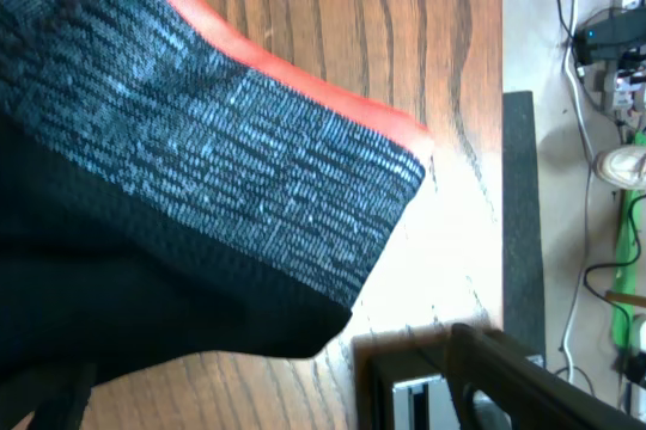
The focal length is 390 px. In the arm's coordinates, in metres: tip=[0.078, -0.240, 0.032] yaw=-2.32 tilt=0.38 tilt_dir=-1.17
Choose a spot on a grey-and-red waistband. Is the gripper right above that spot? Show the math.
Grey-and-red waistband: pixel (247, 155)
Going straight down, the gripper lands at: (267, 355)
Error right in the image ≈ -0.007 m
Error up in the image ≈ 0.047 m
Image right, in the arm's axes = (cos(yaw), sin(yaw)) = (cos(-2.32), sin(-2.32)) = (-0.681, -0.732)
Image up, in the arm's axes = (-sin(yaw), cos(yaw)) = (0.732, -0.681)
Move = error right · image right + error up · image up = -0.007 · (-0.681, -0.732) + 0.047 · (0.732, -0.681) = (0.039, -0.027) m
Goal = tip + move = (0.078, -0.240) + (0.039, -0.027) = (0.117, -0.267) m
Distance to move = √(0.039² + (-0.027)²) = 0.047 m
Lined up (within 0.02 m)? 0.047 ≥ 0.02, so no
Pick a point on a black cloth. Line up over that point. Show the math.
Black cloth: pixel (31, 263)
Going straight down, the gripper lands at: (267, 355)
Error right in the image ≈ -0.051 m
Error up in the image ≈ 0.025 m
Image right, in the arm's axes = (cos(yaw), sin(yaw)) = (cos(-2.32), sin(-2.32)) = (-0.681, -0.732)
Image up, in the arm's axes = (-sin(yaw), cos(yaw)) = (0.732, -0.681)
Move = error right · image right + error up · image up = -0.051 · (-0.681, -0.732) + 0.025 · (0.732, -0.681) = (0.053, 0.020) m
Goal = tip + move = (0.078, -0.240) + (0.053, 0.020) = (0.131, -0.220) m
Distance to move = √(0.053² + 0.020²) = 0.057 m
Lined up before moving (within 0.02 m)? 0.057 ≥ 0.02, so no
